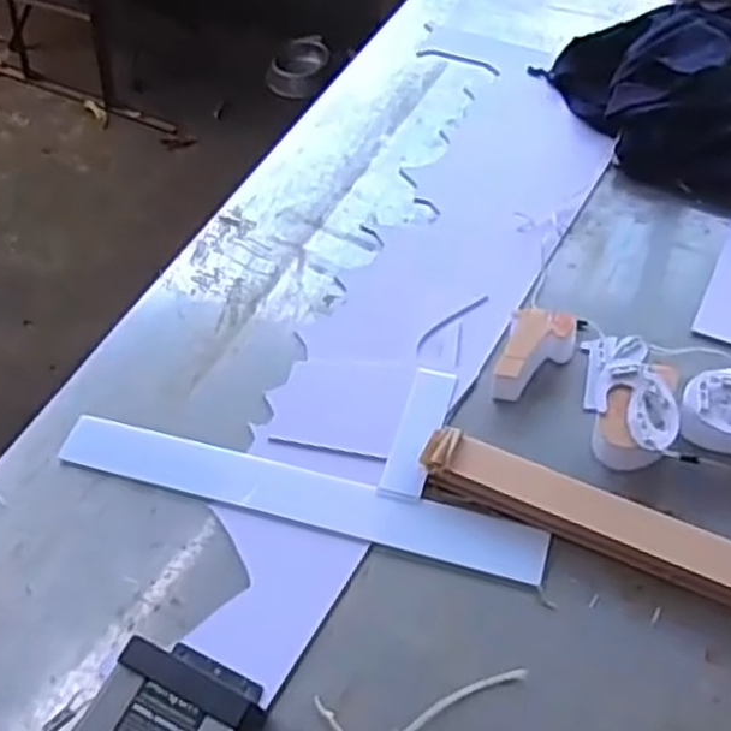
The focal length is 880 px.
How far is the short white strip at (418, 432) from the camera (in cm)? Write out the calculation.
Endpoints: (438, 371), (397, 496)
Physical size ≈ 12.1 cm
Apparent size = sqrt((438 - 397)^2 + (496 - 371)^2) = 132 px
Depth = focal length * physical size / apparent size = 880 * 12.1 / 132 = 80.7 cm
